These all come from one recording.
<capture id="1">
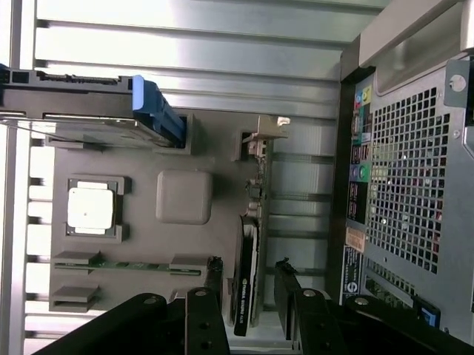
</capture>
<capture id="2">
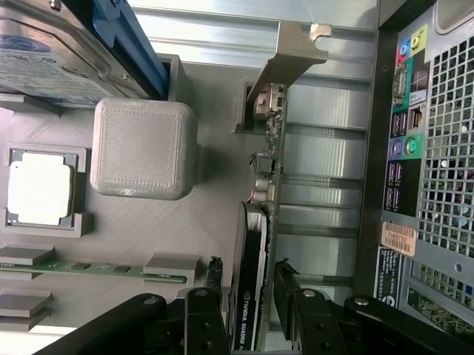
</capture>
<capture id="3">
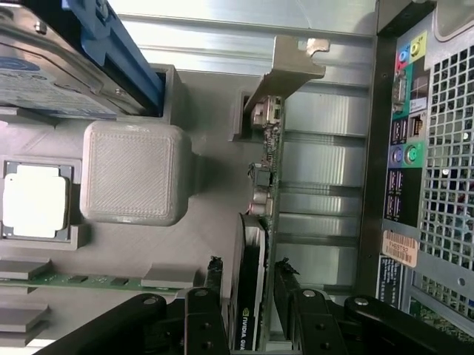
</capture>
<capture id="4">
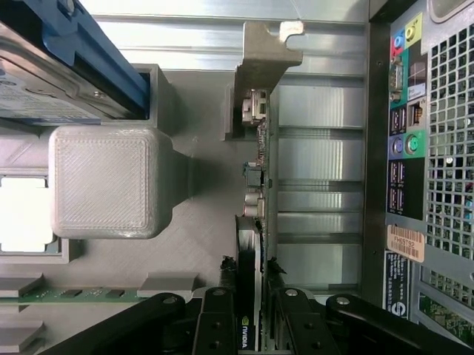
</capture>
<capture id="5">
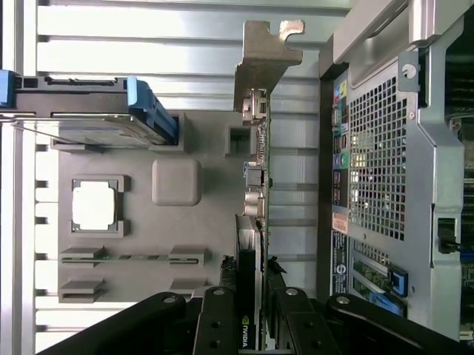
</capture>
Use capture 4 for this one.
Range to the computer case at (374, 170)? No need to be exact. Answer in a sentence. The camera sees the computer case at (374, 170) at a depth of 20cm.
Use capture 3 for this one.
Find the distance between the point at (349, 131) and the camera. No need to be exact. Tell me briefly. The depth of the point at (349, 131) is 23cm.
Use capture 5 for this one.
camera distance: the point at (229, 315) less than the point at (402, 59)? yes
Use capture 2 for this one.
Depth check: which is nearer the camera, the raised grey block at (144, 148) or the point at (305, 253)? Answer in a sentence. Of the raised grey block at (144, 148) and the point at (305, 253), the lower depth value goes to the raised grey block at (144, 148).
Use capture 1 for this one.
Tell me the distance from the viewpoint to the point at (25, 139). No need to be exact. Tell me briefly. The point at (25, 139) lies at roughly 29cm from the camera.
